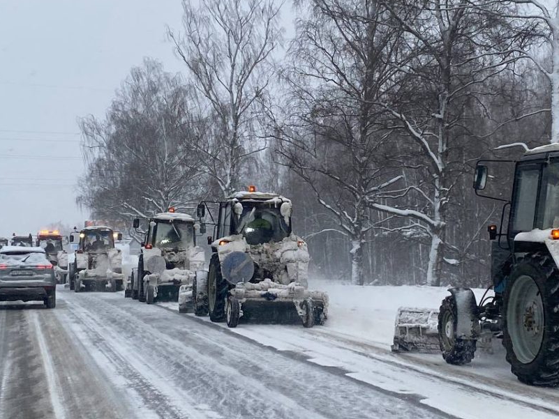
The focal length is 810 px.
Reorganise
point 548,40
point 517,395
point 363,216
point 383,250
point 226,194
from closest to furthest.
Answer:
1. point 517,395
2. point 548,40
3. point 363,216
4. point 226,194
5. point 383,250

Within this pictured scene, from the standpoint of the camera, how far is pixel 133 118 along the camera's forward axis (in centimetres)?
4717

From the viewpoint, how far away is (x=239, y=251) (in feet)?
47.0

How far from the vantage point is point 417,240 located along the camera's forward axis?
28.8 m

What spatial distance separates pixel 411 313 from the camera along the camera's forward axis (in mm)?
10144

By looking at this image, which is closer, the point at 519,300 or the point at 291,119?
the point at 519,300

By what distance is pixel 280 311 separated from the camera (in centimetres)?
1559

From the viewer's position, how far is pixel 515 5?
17.9 metres

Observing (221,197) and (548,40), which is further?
(221,197)

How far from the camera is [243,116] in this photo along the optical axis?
1309 inches

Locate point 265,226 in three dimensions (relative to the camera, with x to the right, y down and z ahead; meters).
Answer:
(-0.26, 0.32, 15.29)

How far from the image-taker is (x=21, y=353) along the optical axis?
10626 mm

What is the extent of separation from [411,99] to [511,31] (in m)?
4.73

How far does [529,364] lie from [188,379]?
333 centimetres

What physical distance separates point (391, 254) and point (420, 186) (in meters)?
15.5

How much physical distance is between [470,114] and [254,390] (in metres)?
16.4

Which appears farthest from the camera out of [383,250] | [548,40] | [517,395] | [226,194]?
[383,250]

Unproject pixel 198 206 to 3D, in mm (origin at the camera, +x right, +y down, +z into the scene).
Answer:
(-1538, -67, 15449)

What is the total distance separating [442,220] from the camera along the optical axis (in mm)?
21150

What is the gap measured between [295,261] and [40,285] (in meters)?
7.17

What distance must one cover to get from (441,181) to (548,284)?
542 inches

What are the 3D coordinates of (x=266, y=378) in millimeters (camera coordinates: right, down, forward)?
(-133, 1703, 8172)

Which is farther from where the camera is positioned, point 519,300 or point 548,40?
point 548,40
